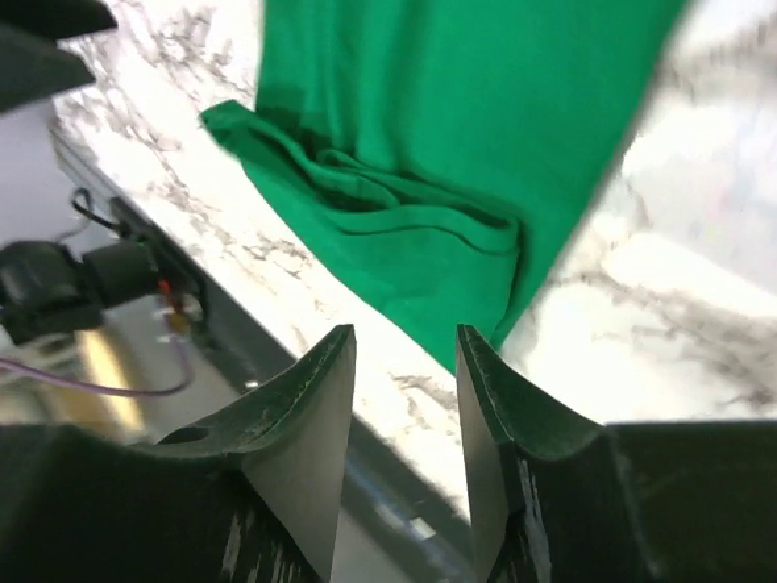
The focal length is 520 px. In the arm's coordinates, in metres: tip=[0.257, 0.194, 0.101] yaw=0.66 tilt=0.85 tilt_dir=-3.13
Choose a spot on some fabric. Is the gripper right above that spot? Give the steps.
Fabric: pixel (449, 95)
Going straight down, the gripper lands at: (542, 262)
Error right in the image ≈ -0.045 m
Error up in the image ≈ 0.061 m
Image right, in the arm's axes = (cos(yaw), sin(yaw)) = (cos(0.66), sin(0.66)) = (0.790, 0.613)
Image up, in the arm's axes = (-sin(yaw), cos(yaw)) = (-0.613, 0.790)
Move = error right × image right + error up × image up = -0.045 × (0.790, 0.613) + 0.061 × (-0.613, 0.790) = (-0.073, 0.021) m
New position = tip + move = (0.257, 0.194) + (-0.073, 0.021) = (0.184, 0.215) m
Length of the move = √((-0.073)² + 0.021²) = 0.076 m
Lined up (within 0.02 m)? 0.076 ≥ 0.02, so no
